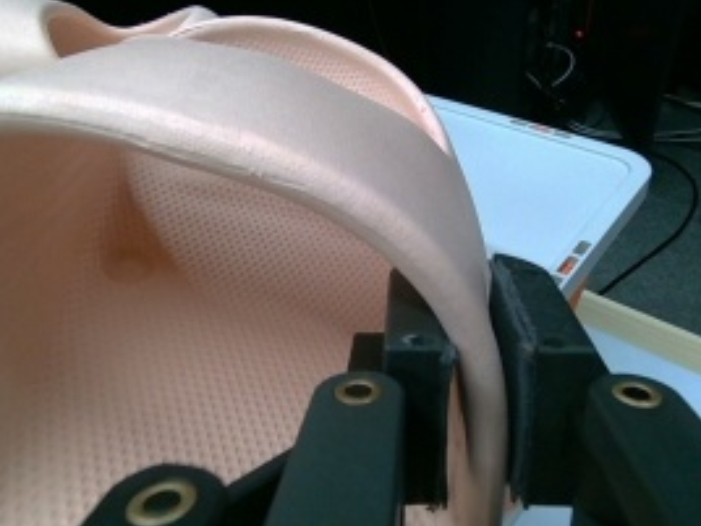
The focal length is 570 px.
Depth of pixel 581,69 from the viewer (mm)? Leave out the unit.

1882

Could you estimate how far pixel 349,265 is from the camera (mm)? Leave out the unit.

172

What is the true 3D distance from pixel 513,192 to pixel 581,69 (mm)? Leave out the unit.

1880

